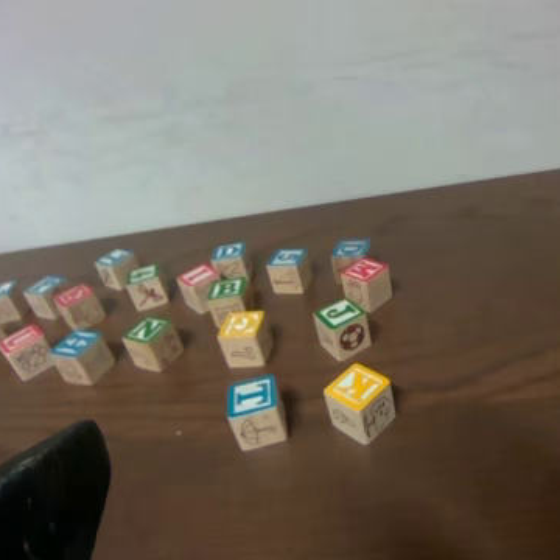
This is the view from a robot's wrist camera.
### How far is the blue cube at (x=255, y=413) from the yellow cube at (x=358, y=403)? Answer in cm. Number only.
6.2

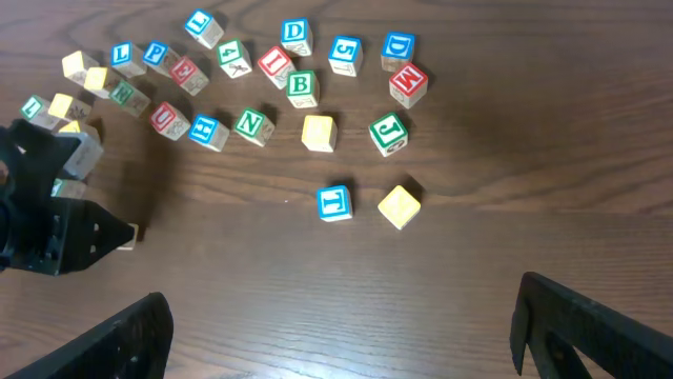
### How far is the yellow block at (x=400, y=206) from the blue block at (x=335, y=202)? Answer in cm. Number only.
6.3

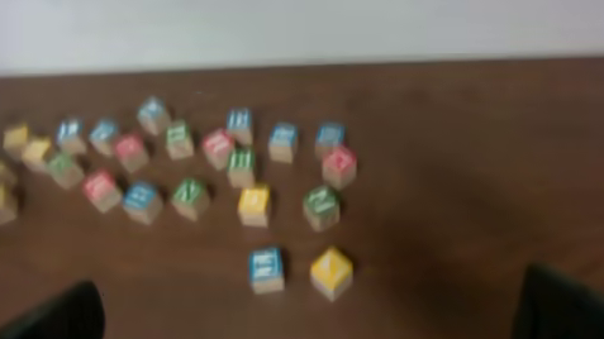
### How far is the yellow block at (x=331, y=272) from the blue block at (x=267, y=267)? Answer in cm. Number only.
6.2

